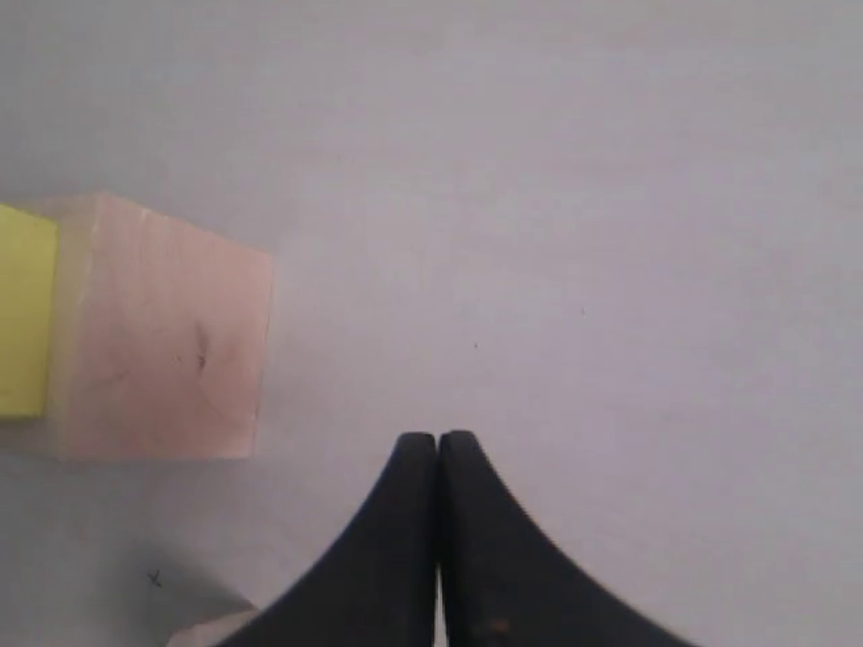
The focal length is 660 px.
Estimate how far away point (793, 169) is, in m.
0.186
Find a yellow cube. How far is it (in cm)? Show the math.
Position in the image: (23, 310)
Endpoints: (28, 213), (28, 417)
Size in pixels = 417 - 213 = 204 px
Real size ≈ 6.1 cm
Distance from the camera = focal length × real size / size in pixels = 660 × 6.1 / 204 = 19.7 cm
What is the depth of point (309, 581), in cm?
7.3
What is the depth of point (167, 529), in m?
0.272
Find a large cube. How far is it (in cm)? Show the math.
Position in the image: (154, 330)
Endpoints: (147, 210), (151, 458)
Size in pixels = √((151 - 147)² + (458 - 210)²) = 248 px
Real size ≈ 8.2 cm
Distance from the camera = focal length × real size / size in pixels = 660 × 8.2 / 248 = 21.8 cm
